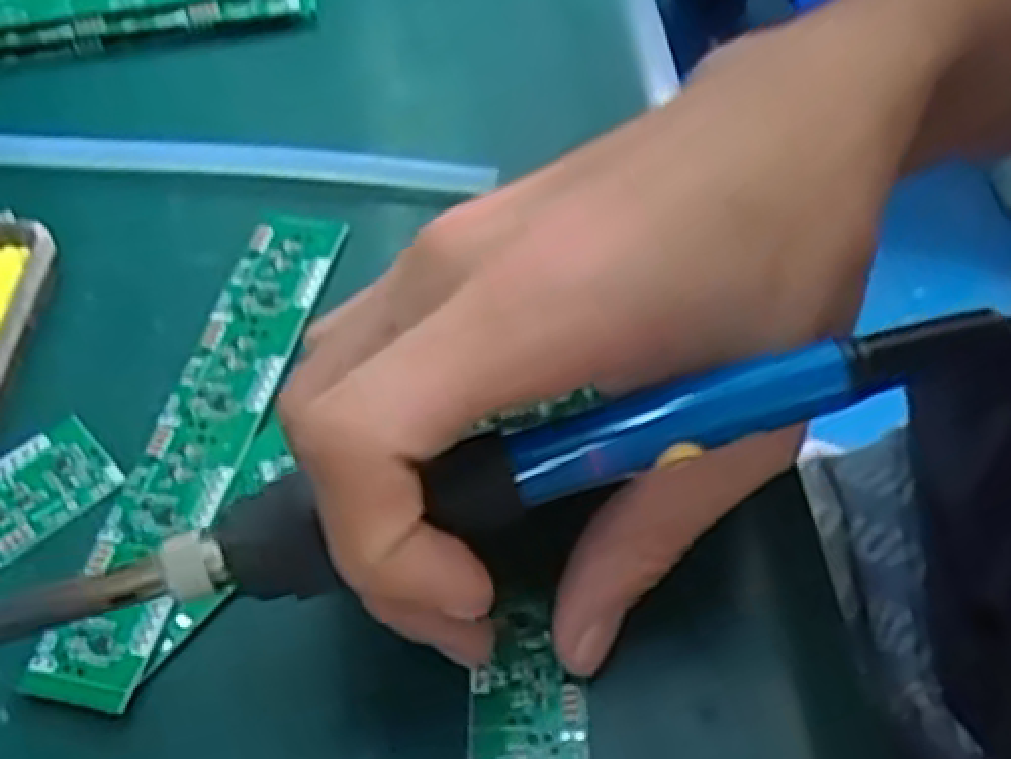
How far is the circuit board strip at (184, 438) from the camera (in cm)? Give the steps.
Edge pixels: (339, 222), (84, 712)
True span ≈ 13.4 cm
Apparent span = √((339 - 84)² + (712 - 222)²) = 552 px
Focal length ≈ 1160 px
Distance = focal length · true span / apparent span = 1160 · 13.4 / 552 = 28.2 cm
